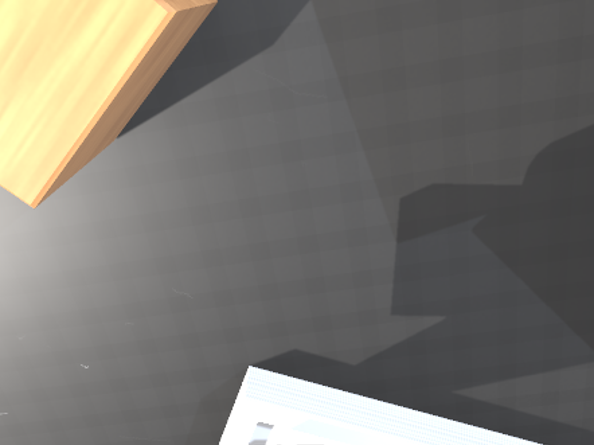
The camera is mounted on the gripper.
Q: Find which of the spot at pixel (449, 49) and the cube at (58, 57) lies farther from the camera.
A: Farther: the spot at pixel (449, 49)
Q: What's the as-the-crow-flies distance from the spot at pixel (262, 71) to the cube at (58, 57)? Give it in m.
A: Estimated: 0.04 m.
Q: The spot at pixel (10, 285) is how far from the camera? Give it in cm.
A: 10 cm.
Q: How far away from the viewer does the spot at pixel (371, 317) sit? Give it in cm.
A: Depth: 11 cm.
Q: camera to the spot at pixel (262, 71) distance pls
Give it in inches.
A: It's roughly 3 in from the lens.
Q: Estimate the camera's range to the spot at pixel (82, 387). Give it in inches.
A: 5 in or so.
